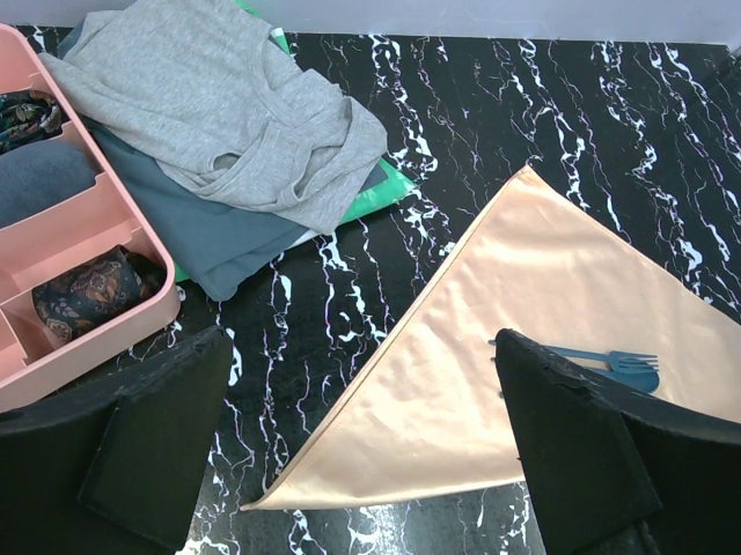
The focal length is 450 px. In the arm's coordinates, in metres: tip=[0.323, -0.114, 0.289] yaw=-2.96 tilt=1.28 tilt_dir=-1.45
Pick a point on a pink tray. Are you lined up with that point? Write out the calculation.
Pink tray: pixel (44, 245)
Spot straight below the gripper: (309, 424)
Offset right in the image ≈ -0.239 m
Offset up in the image ≈ 0.136 m
Image right, in the arm's axes = (cos(yaw), sin(yaw)) = (cos(-2.96), sin(-2.96)) = (-0.984, -0.181)
Image up, in the arm's axes = (-sin(yaw), cos(yaw)) = (0.181, -0.984)
Move = offset right × image right + offset up × image up = -0.239 × (-0.984, -0.181) + 0.136 × (0.181, -0.984) = (0.260, -0.091) m
Target = tip + move = (0.323, -0.114) + (0.260, -0.091) = (0.583, -0.205) m
Length of the move = √(0.260² + (-0.091)²) = 0.275 m
Lined up (within 0.02 m)? 0.275 ≥ 0.02, so no
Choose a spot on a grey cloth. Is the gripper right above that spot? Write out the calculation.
Grey cloth: pixel (256, 133)
Spot straight below the gripper: (309, 424)
Offset right in the image ≈ -0.072 m
Offset up in the image ≈ 0.260 m
Image right, in the arm's axes = (cos(yaw), sin(yaw)) = (cos(-2.96), sin(-2.96)) = (-0.984, -0.181)
Image up, in the arm's axes = (-sin(yaw), cos(yaw)) = (0.181, -0.984)
Move = offset right × image right + offset up × image up = -0.072 × (-0.984, -0.181) + 0.260 × (0.181, -0.984) = (0.118, -0.243) m
Target = tip + move = (0.323, -0.114) + (0.118, -0.243) = (0.441, -0.357) m
Length of the move = √(0.118² + (-0.243)²) = 0.270 m
Lined up (within 0.02 m)? 0.270 ≥ 0.02, so no
